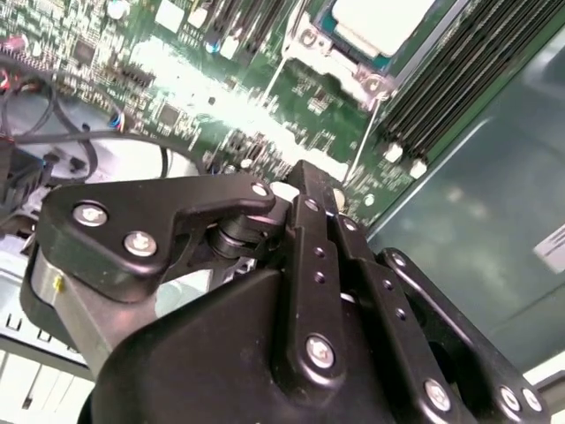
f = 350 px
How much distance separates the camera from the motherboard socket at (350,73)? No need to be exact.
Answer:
Around 21 cm.
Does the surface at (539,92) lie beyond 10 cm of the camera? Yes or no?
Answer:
yes
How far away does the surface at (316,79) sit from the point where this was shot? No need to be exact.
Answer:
I'd say 21 cm.
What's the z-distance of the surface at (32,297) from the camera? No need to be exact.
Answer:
The depth is 8 cm.
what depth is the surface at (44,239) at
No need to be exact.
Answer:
Maybe 7 cm.
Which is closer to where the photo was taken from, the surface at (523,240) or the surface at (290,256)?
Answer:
The surface at (290,256) is closest.
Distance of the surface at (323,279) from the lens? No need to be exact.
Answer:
About 9 cm from the camera.
